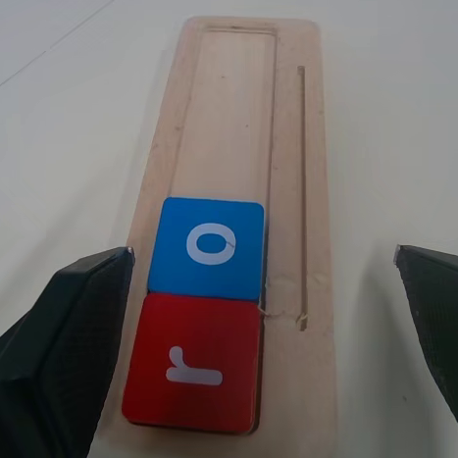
Side to side, the width of the red block at (193,364) is about 1.1 inches.
Looking at the blue block at (209,239) and the wooden tray at (239,134), the camera sits closer to the blue block.
The breadth of the blue block at (209,239) is about 1.1 inches.
Looking through the camera, the red block at (193,364) is about 3.3 inches away.
